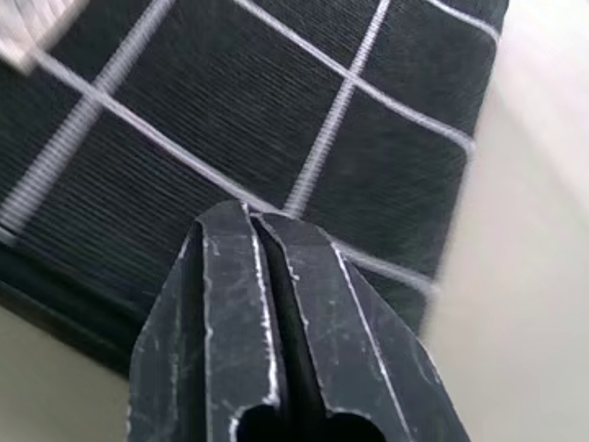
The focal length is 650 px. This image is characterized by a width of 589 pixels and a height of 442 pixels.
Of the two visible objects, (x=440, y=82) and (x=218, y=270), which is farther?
(x=440, y=82)

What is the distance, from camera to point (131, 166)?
0.332 feet

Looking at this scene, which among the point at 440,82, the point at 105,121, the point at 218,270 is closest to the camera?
the point at 218,270

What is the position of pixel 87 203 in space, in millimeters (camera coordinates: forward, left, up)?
(95, 31, 2)

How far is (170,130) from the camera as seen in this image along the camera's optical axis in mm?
107

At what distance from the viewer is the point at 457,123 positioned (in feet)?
0.47

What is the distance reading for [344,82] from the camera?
0.13m

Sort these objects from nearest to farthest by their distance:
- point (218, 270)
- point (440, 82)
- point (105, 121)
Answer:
point (218, 270) < point (105, 121) < point (440, 82)

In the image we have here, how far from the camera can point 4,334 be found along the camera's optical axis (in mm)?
99

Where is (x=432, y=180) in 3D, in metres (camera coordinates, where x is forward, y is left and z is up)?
(0.135, -0.027, 0.008)

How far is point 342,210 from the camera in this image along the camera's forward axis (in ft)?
0.40

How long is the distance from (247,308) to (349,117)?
0.231 ft

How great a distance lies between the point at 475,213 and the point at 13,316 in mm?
95

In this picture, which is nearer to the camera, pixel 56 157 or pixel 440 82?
pixel 56 157

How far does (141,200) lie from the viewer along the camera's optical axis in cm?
10.0

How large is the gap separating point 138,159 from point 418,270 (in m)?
0.06

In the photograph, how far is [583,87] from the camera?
0.18 metres

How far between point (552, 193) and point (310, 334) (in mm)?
115

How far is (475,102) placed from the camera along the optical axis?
0.501ft

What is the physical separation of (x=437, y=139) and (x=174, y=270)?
81mm

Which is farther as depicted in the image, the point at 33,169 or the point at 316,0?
the point at 316,0

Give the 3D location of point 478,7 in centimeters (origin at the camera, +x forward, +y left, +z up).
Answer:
(16.4, -4.6, 5.3)
